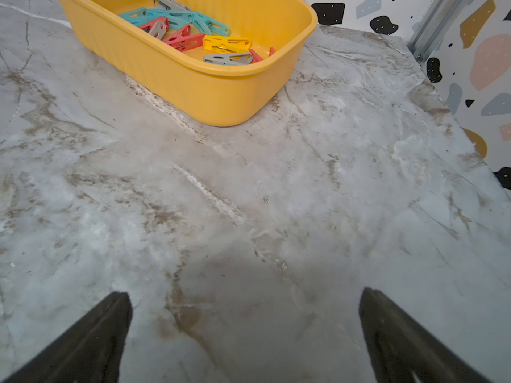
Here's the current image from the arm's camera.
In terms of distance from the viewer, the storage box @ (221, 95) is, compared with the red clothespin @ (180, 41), closer.
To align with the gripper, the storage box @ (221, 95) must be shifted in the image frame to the right.
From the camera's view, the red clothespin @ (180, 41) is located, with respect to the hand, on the left.
